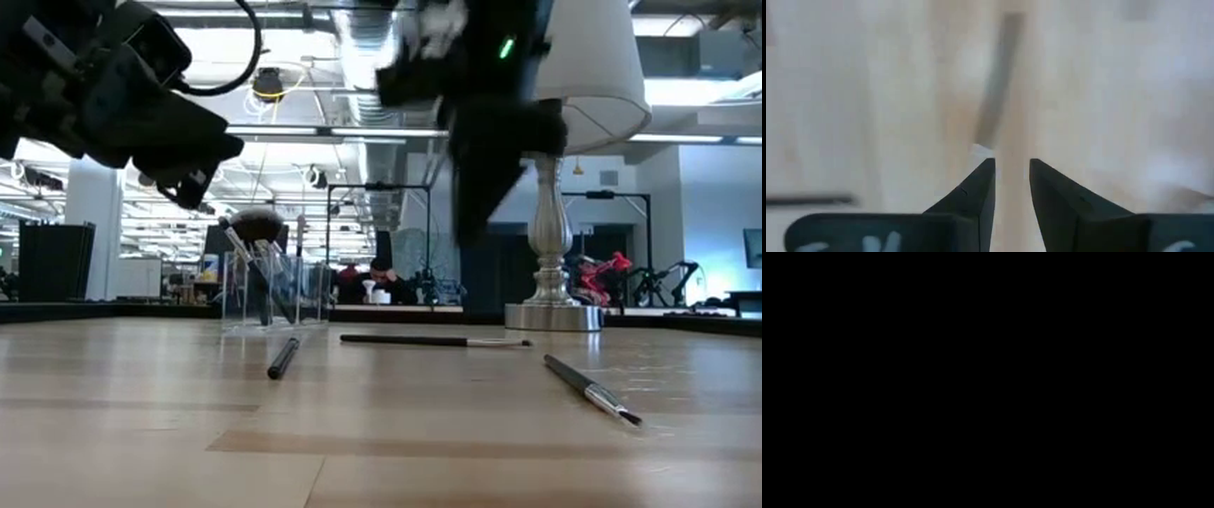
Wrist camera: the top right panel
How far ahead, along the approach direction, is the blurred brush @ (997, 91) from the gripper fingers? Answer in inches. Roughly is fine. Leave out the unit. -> 3
